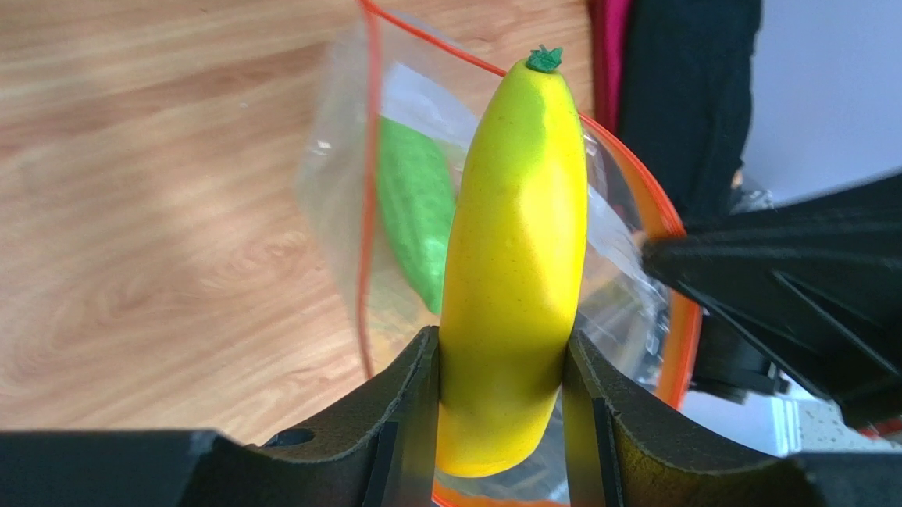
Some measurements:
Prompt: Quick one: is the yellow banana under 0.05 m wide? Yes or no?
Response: yes

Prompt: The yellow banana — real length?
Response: 0.109 m

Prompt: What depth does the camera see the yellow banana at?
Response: 0.114 m

